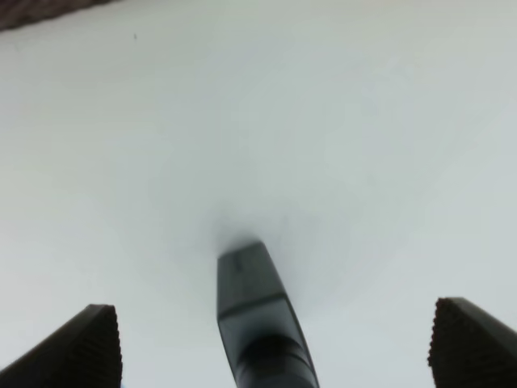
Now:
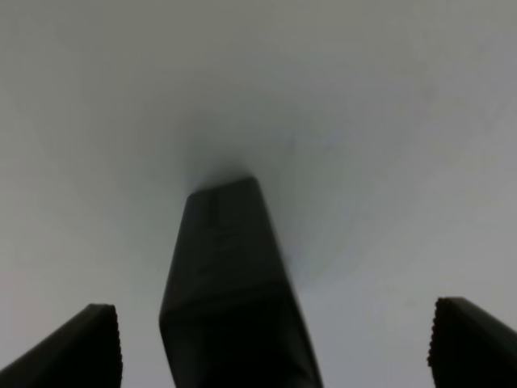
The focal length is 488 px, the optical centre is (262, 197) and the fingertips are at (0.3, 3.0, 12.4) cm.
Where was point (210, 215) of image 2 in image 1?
[234, 268]
